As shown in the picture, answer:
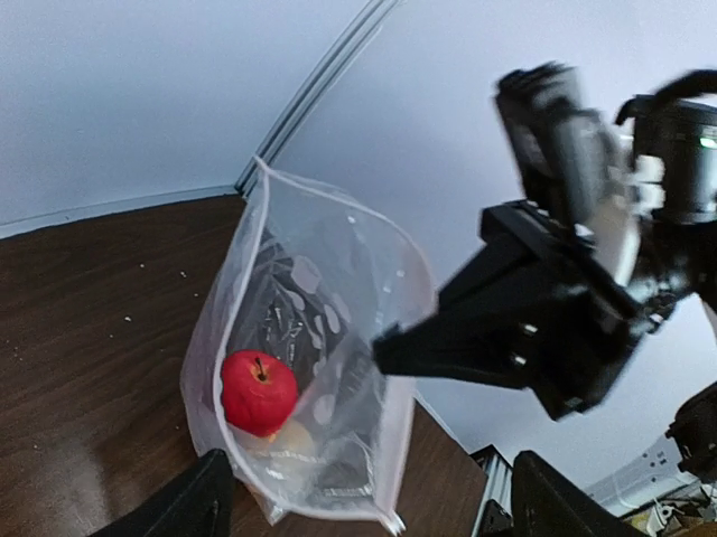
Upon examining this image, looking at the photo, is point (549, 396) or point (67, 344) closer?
point (549, 396)

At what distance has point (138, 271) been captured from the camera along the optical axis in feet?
1.362

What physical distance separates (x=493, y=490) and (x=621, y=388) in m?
0.290

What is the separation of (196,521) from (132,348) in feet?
1.150

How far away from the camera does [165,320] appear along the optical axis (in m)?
0.401

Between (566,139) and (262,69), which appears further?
(262,69)

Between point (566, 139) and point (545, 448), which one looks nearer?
point (566, 139)

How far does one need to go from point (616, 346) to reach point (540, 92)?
10.0cm

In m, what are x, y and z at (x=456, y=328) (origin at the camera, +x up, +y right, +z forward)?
(-0.019, 0.035, 0.145)

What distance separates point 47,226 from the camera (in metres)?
0.347

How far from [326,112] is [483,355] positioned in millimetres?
576

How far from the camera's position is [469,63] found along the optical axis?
0.505 m

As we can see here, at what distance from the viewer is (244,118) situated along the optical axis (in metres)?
0.552

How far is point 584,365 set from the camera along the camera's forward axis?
0.141 metres

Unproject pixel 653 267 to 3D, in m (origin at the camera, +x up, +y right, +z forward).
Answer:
(0.006, 0.147, 0.156)

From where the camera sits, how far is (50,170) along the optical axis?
324 mm

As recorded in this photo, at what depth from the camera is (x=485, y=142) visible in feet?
1.744
